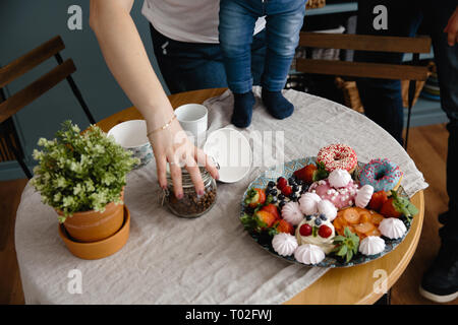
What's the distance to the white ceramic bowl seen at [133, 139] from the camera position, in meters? Approximately 1.455 m
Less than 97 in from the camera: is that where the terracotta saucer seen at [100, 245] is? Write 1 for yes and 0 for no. 1
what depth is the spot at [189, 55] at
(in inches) Approximately 65.9 in
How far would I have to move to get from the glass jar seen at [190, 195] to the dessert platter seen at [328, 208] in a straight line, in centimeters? Approximately 28.0 cm
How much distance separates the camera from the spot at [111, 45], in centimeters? Approximately 124.3 cm
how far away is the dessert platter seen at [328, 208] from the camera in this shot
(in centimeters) Approximately 117.2 cm
